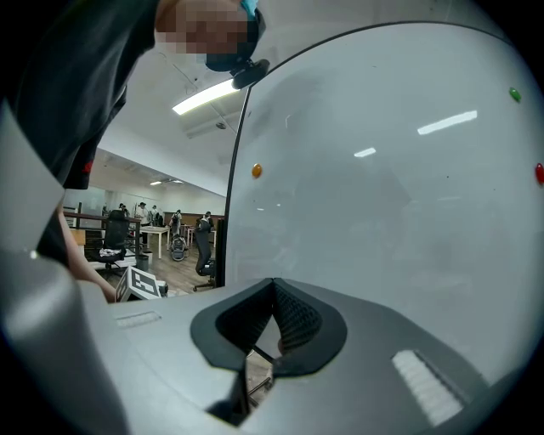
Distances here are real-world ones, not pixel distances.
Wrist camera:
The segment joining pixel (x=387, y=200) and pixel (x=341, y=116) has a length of 0.161 metres.
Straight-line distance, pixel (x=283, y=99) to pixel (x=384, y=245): 0.389 metres.
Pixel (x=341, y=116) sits 0.175 metres from the camera.
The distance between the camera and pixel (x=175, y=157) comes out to 2.678 metres.
